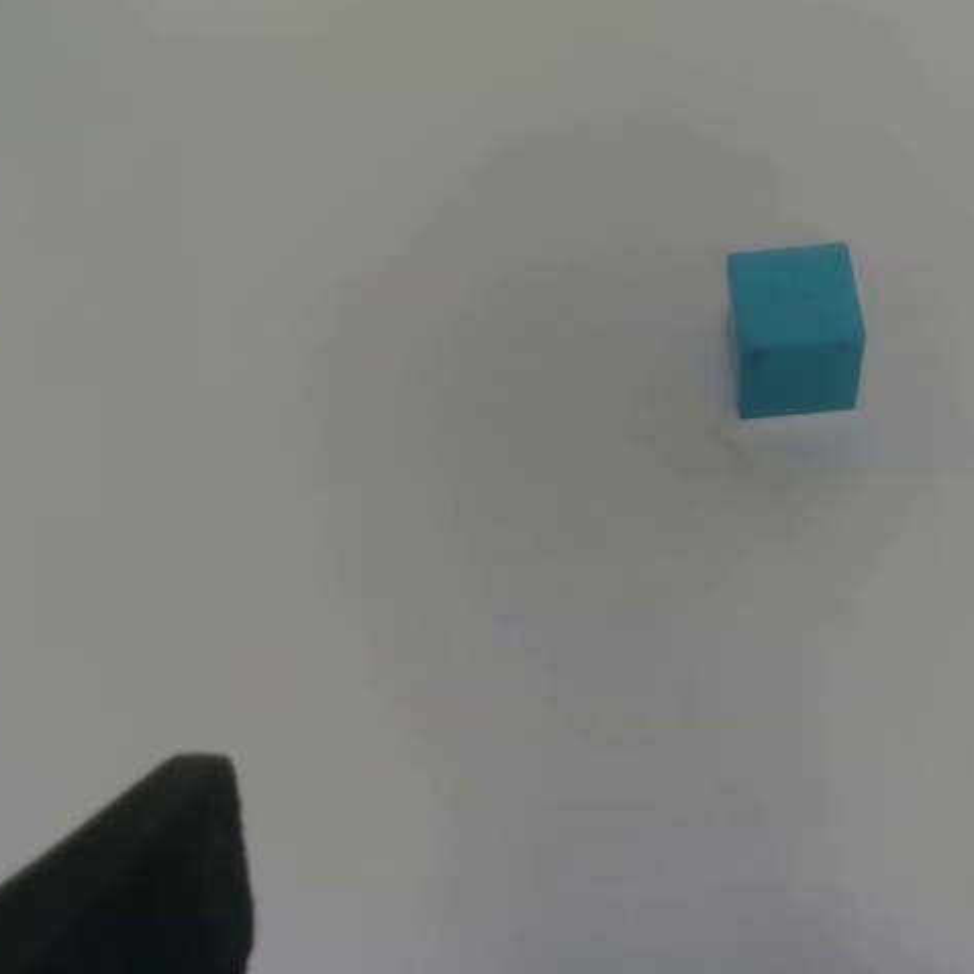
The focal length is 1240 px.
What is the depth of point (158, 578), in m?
0.403
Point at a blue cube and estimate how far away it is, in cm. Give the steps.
Location: (797, 329)
Opposite edges: (789, 248), (804, 415)
Span in pixels = √((804 - 789)² + (415 - 248)²) = 168 px
Physical span ≈ 5.5 cm
Depth = focal length × physical span / span in pixels = 1240 × 5.5 / 168 = 40.6 cm
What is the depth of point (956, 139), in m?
0.478
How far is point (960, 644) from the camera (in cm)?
36.9
